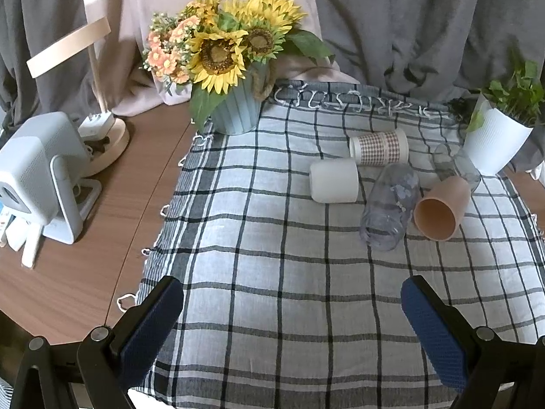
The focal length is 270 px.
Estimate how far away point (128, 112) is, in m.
0.572
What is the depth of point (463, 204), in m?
0.351
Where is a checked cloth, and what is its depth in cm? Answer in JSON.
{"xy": [291, 327], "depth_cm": 29.2}
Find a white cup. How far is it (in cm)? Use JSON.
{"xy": [332, 178], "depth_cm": 37.1}
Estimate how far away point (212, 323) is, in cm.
28.9
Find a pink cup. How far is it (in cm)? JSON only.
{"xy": [438, 215], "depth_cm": 37.7}
